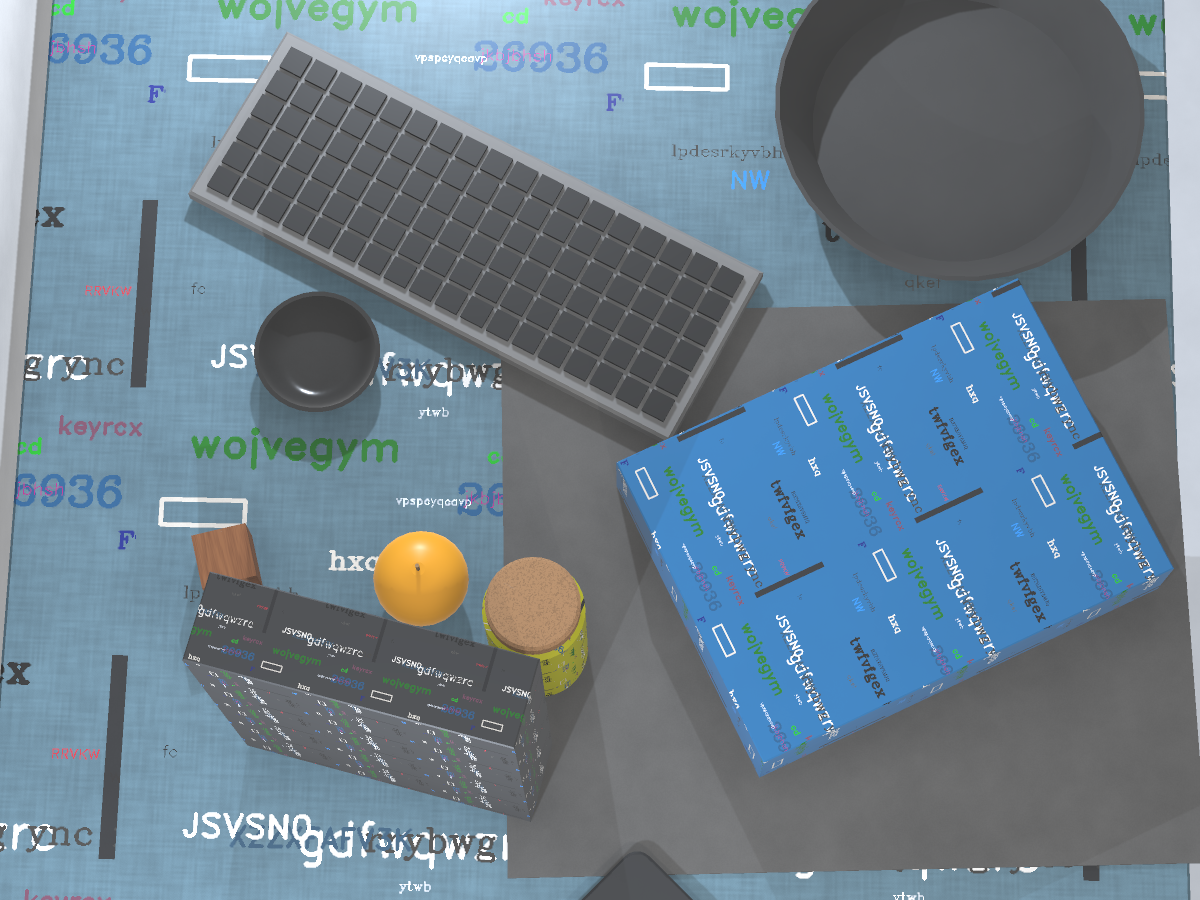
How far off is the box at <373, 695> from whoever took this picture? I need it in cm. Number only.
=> 156
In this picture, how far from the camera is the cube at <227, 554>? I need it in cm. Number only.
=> 184
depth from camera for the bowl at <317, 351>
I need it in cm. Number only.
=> 191
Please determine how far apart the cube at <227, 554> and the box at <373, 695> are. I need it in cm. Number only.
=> 31
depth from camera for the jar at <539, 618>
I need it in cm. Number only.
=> 171
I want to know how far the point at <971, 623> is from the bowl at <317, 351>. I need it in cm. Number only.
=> 46
